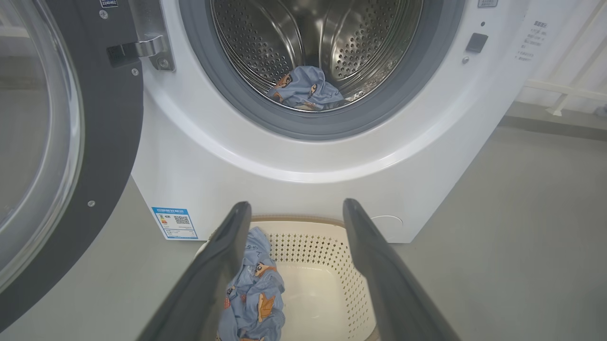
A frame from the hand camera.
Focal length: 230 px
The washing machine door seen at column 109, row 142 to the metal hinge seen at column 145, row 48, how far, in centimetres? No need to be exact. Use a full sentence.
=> Taking depth into account, the washing machine door seen at column 109, row 142 and the metal hinge seen at column 145, row 48 are 10 cm apart.
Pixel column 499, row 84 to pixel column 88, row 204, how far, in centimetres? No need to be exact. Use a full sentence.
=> Taking depth into account, pixel column 499, row 84 and pixel column 88, row 204 are 47 cm apart.
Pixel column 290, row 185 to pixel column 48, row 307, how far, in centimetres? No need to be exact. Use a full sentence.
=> Taking depth into account, pixel column 290, row 185 and pixel column 48, row 307 are 45 cm apart.
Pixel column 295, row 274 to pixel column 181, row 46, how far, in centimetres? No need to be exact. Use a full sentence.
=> Taking depth into account, pixel column 295, row 274 and pixel column 181, row 46 are 40 cm apart.
